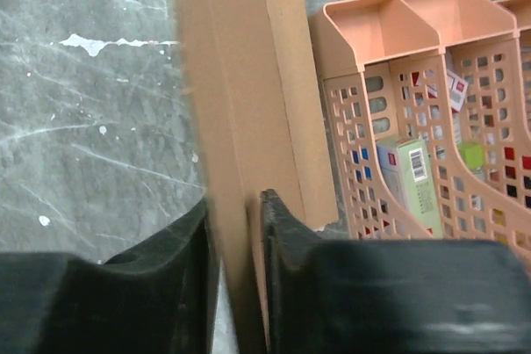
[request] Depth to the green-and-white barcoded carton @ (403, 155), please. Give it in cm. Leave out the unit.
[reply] 34.1
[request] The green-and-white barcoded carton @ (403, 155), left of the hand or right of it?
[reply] right
